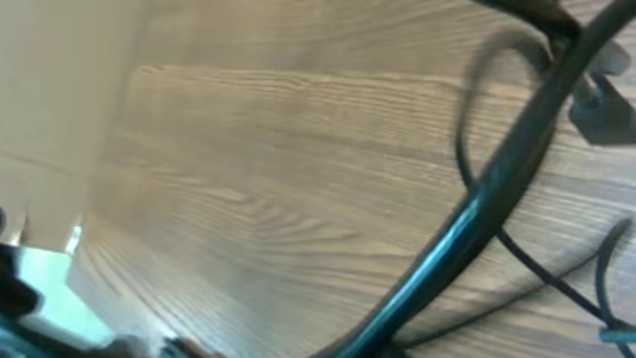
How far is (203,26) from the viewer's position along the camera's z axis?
867mm

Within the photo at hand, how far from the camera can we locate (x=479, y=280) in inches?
17.87

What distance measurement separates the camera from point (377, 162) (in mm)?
554

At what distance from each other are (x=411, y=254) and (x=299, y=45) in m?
0.316

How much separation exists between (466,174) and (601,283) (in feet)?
0.442

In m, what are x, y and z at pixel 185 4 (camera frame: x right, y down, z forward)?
(-0.230, -0.302, 0.929)

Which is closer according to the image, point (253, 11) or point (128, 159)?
point (253, 11)

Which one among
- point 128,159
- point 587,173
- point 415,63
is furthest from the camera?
point 128,159

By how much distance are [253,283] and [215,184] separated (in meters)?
0.163

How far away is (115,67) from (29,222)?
1.058 ft

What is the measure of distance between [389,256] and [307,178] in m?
0.144

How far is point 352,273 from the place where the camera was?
542 millimetres

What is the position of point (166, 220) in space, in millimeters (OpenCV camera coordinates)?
(-224, 61, 801)

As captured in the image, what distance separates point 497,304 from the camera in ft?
1.442

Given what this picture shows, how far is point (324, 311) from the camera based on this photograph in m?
0.554

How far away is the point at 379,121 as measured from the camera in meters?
0.566

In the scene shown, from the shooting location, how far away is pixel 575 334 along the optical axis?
39.8 centimetres

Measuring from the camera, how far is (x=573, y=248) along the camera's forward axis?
1.354ft

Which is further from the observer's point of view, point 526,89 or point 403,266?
point 403,266

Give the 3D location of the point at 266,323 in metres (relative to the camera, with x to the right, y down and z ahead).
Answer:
(-0.057, 0.156, 0.605)

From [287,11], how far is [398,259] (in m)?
0.380

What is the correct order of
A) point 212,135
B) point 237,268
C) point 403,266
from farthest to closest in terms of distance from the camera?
point 212,135 > point 237,268 > point 403,266

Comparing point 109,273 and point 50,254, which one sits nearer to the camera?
point 109,273
